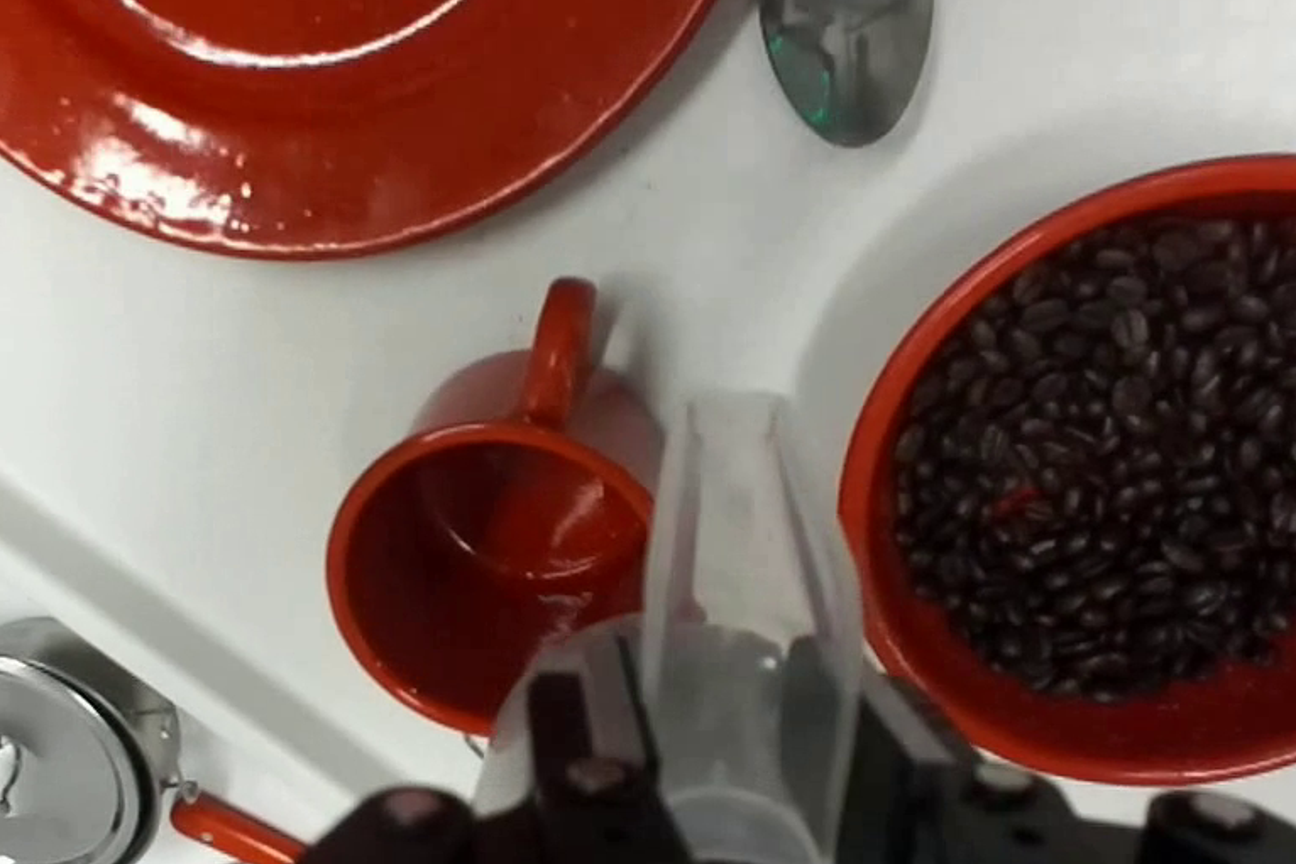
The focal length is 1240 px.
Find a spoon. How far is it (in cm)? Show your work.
Position in the image: (848, 21)
Opposite edges: (770, 60), (924, 60)
Apparent size = 924 - 770 = 154 px
True size ≈ 3.7 cm
Distance from the camera = focal length · true size / apparent size = 1240 · 3.7 / 154 = 29.8 cm
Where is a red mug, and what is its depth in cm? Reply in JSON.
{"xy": [488, 541], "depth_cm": 38.4}
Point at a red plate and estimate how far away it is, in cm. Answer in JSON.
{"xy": [285, 114], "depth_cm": 33.7}
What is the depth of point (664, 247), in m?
0.352
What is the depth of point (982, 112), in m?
0.325
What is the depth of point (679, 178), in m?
0.343
